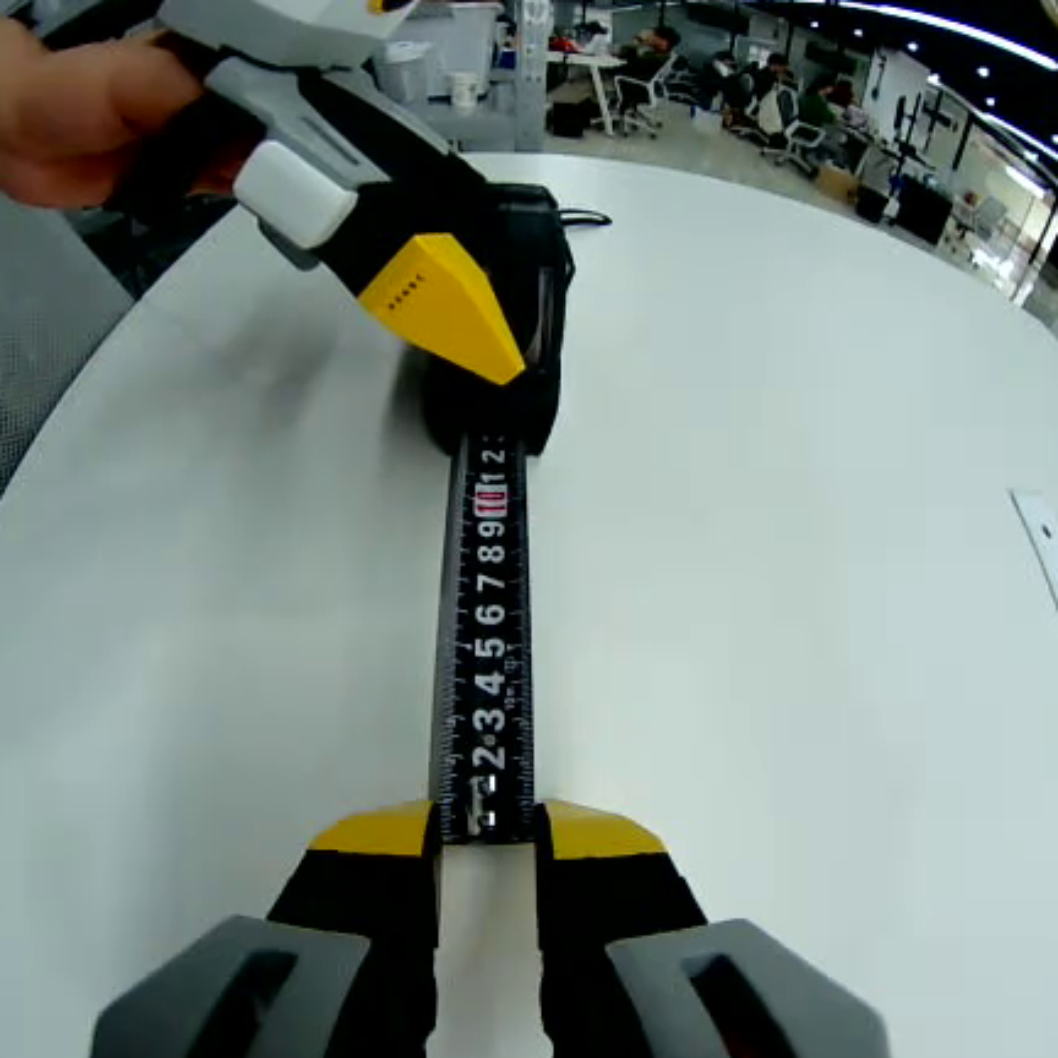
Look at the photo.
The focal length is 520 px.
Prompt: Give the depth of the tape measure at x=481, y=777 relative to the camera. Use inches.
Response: About 4.5 in.

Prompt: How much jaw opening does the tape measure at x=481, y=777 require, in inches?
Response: About 0.9 in.

